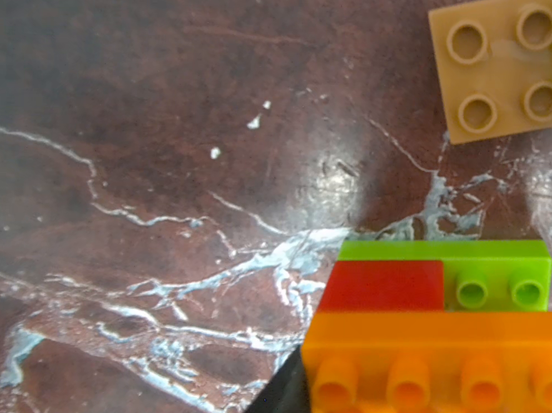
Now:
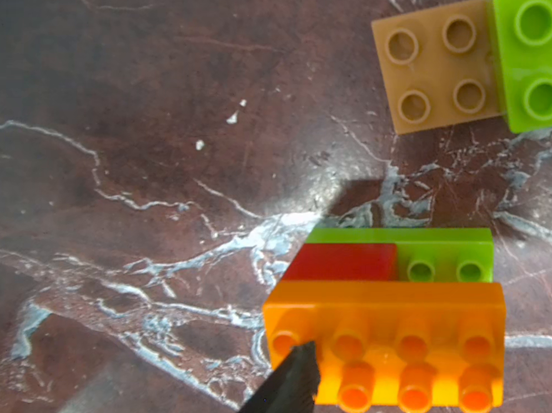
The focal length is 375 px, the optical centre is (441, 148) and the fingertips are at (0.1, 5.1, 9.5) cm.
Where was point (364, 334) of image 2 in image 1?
[425, 381]
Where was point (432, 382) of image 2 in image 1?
out of view
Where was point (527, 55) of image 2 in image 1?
out of view
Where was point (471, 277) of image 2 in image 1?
[528, 298]
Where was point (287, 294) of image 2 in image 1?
[328, 330]
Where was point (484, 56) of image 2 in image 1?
out of view
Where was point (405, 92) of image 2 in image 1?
[468, 97]
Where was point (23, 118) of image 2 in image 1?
[1, 122]
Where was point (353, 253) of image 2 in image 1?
[395, 274]
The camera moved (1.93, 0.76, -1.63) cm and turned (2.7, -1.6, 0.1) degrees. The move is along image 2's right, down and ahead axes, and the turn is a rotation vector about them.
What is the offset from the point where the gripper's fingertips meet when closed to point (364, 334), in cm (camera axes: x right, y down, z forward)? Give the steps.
Same point in image 1: (425, 381)
Lens distortion: small
Corrected for the turn = (425, 381) rotated by (-2.7, 1.6, -0.1) degrees = (436, 406)
Disparity in x = 436 - 364 = 72 px
Pixels from centre = 436 - 441 = -5 px
Depth = (focal length * move right - pixels from centre * move ahead) / disparity = (375 * 1.93 - (-5) * (-1.63)) / 72 = (723.75 - 8.15) / 72 = 715.6 / 72 = 9.9 cm
Right of the camera: about -2.1 cm
Down from the camera: about 4.6 cm
Offset = (right, down, depth) - fingertips = (-2.1, 4.6, 9.9) - (0.1, 5.1, 9.5) = (-2.2, -0.5, 0.4) cm
If I closed now, would that point be between the fingertips? maybe
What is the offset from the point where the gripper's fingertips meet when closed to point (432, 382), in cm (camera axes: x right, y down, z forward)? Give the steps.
Same point in image 1: out of view, so can't triangulate
Estimated depth: about 10.0 cm
Right of the camera: about -0.2 cm
Down from the camera: about 5.8 cm
Offset = (right, down, depth) - fingertips = (-0.2, 5.8, 10.0) - (0.1, 5.1, 9.5) = (-0.3, 0.7, 0.5) cm
If I closed now, would that point be between the fingertips? yes
